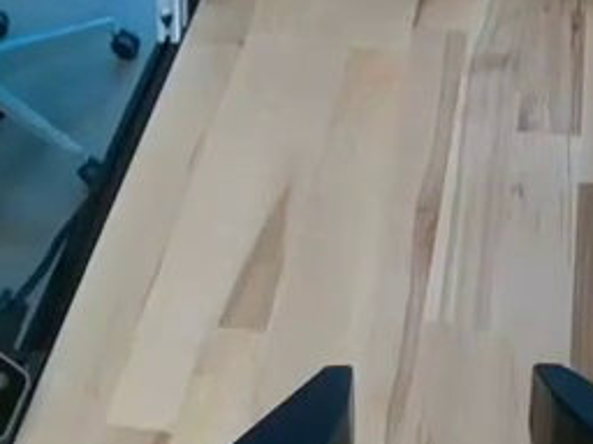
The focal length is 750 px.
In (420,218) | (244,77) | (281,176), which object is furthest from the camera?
(244,77)

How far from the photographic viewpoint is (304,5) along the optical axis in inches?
24.72

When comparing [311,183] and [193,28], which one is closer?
[311,183]

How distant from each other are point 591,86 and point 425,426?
27.8 centimetres

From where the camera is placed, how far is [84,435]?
44.7cm

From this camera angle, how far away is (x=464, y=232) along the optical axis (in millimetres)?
475

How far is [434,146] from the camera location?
1.704ft

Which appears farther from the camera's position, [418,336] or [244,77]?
[244,77]

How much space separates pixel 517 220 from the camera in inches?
18.57

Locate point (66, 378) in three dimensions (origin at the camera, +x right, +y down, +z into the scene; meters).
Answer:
(-0.139, 0.096, 0.472)

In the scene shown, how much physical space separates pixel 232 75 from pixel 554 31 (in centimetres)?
24.8

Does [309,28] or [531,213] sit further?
[309,28]

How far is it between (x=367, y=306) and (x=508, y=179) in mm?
131

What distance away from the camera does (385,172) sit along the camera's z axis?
1.688 ft

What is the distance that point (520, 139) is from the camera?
508 millimetres

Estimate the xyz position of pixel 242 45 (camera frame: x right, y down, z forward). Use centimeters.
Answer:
(-4.1, -14.0, 61.5)

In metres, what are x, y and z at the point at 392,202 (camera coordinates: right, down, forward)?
(0.066, -0.013, 0.499)

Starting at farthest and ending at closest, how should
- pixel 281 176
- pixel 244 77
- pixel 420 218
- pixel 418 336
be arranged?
1. pixel 244 77
2. pixel 281 176
3. pixel 420 218
4. pixel 418 336

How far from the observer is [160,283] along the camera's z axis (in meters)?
0.50

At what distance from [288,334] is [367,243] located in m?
0.08

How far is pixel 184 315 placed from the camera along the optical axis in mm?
480

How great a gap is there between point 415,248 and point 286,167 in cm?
11.5

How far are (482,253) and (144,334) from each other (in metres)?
0.22
